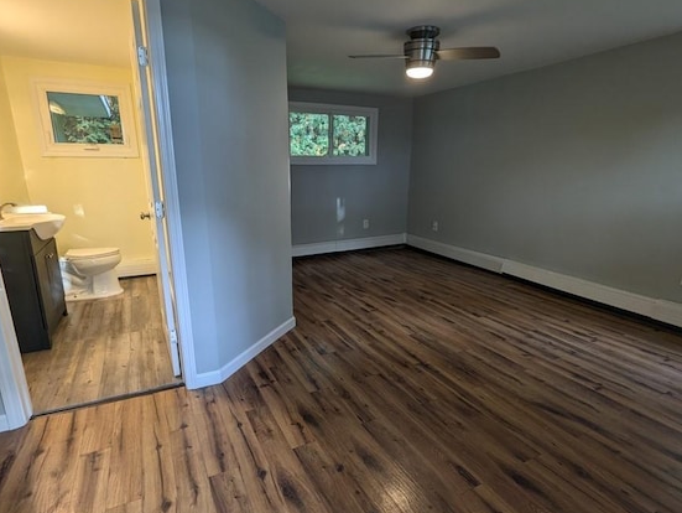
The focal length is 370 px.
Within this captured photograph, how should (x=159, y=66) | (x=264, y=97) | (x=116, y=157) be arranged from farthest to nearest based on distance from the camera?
(x=116, y=157) > (x=264, y=97) > (x=159, y=66)

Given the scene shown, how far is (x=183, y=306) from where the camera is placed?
1.98 m

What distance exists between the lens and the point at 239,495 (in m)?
1.43

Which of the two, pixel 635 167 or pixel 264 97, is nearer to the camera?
pixel 264 97

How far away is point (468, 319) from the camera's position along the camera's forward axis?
320 centimetres

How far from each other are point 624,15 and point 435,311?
2.42m

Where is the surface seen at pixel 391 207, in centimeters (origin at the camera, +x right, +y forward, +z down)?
(77, 576, -75)

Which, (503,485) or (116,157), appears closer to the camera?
(503,485)

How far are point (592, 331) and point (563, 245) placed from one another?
3.50 ft

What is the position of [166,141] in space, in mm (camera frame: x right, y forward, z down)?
(-865, 1787, -564)

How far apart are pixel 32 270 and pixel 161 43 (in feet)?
5.66

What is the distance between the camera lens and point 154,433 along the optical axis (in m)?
1.75

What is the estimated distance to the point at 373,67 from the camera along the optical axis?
367 centimetres

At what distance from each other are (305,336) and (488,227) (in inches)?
113

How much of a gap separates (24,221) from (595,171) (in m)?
4.58

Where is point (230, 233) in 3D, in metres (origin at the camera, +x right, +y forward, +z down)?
(-0.65, 2.13, -0.13)

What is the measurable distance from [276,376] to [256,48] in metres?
1.99

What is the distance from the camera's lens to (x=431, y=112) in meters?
5.23

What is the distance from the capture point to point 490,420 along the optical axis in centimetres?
192

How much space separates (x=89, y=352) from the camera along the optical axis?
8.09 feet

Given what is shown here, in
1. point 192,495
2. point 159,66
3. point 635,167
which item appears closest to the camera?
point 192,495

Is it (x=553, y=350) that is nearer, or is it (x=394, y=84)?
(x=553, y=350)

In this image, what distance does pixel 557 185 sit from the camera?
3767 millimetres
